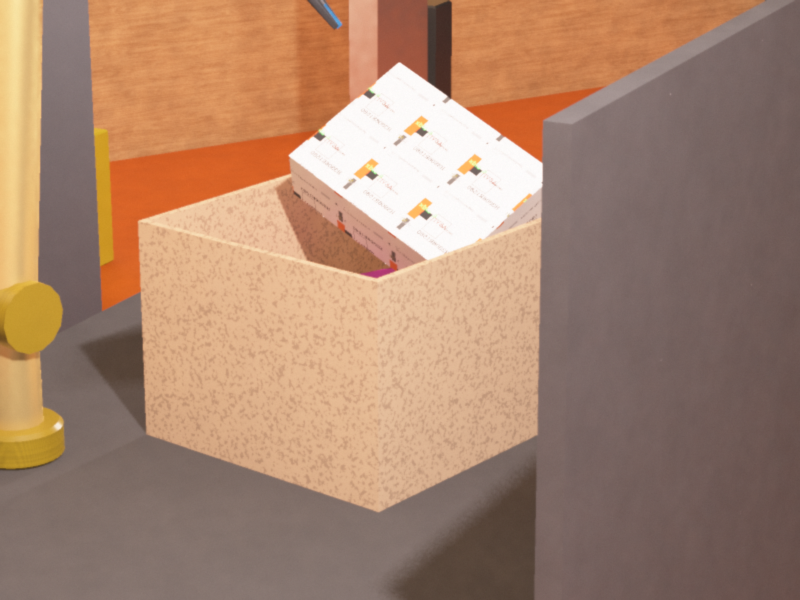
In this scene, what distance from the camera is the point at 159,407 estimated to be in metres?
2.269

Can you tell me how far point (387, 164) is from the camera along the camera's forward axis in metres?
2.264

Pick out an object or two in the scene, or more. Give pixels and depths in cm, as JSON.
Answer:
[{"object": "box", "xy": [415, 173], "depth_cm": 225.7}]

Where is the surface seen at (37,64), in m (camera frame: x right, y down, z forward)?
(-0.332, -0.216, 2.125)

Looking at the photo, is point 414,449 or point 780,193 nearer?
point 780,193

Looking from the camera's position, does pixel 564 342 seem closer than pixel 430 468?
Yes

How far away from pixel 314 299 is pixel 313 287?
11mm

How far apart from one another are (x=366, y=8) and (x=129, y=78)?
1.580 meters

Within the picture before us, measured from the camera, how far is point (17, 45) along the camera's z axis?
210.6cm

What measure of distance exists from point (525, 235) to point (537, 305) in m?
0.079

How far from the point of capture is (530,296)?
2.230m

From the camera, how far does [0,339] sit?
216.5cm

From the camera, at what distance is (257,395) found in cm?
217.5

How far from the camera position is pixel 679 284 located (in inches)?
66.09

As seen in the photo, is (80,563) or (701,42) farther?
(80,563)

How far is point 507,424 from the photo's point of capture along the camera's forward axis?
7.361 ft

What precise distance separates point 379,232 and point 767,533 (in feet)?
1.639

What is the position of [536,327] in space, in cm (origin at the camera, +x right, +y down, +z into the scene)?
(13.2, 2.7, 224.9)
